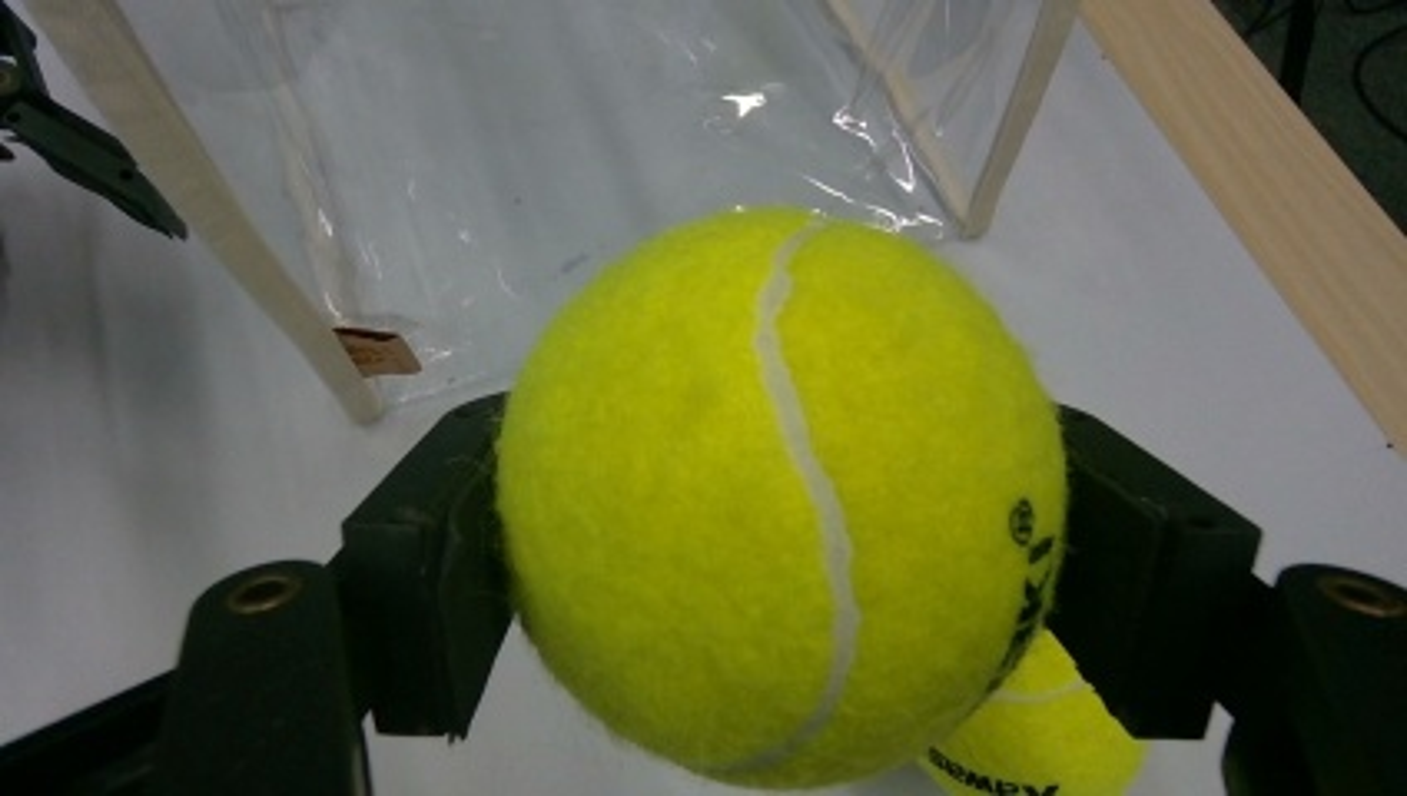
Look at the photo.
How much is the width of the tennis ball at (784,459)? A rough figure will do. Around 0.06m, I'd say.
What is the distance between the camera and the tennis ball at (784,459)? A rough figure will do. That's 0.06m.
